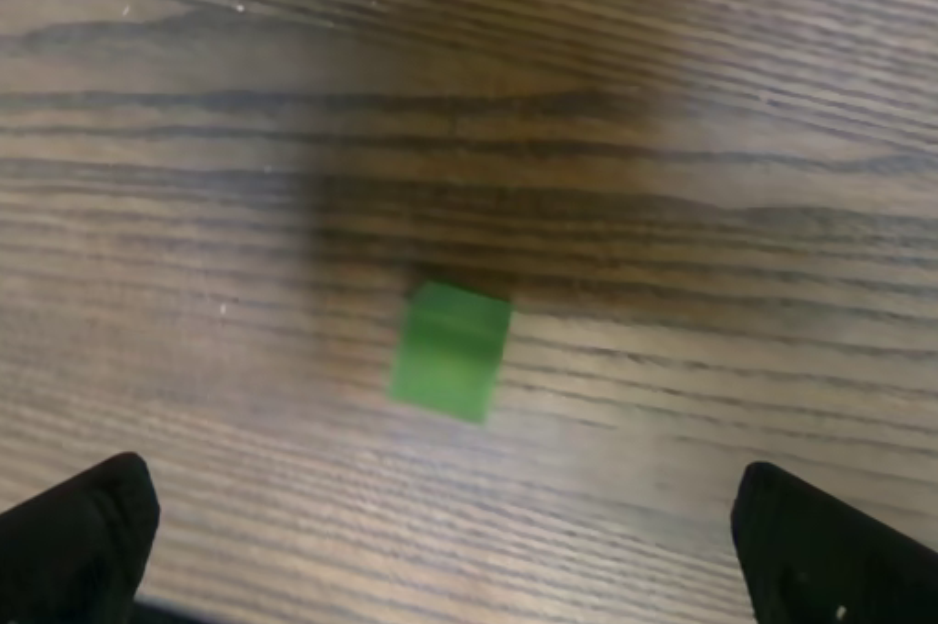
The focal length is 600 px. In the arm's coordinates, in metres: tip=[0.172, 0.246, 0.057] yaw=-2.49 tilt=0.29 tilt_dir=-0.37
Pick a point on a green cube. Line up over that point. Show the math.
Green cube: at (452, 353)
Spot straight below the gripper: (477, 383)
Error right in the image: about -0.007 m
Error up in the image: about 0.008 m
Image right, in the arm's axes = (cos(yaw), sin(yaw)) = (cos(-2.49), sin(-2.49)) = (-0.795, -0.606)
Image up, in the arm's axes = (-sin(yaw), cos(yaw)) = (0.606, -0.795)
Move = error right * image right + error up * image up = -0.007 * (-0.795, -0.606) + 0.008 * (0.606, -0.795) = (0.010, -0.002) m
Target = tip + move = (0.172, 0.246) + (0.010, -0.002) = (0.182, 0.244) m
Distance to move = sqrt(0.010^2 + (-0.002)^2) = 0.010 m
Lined up already (within 0.02 m)? 0.010 < 0.02, so yes
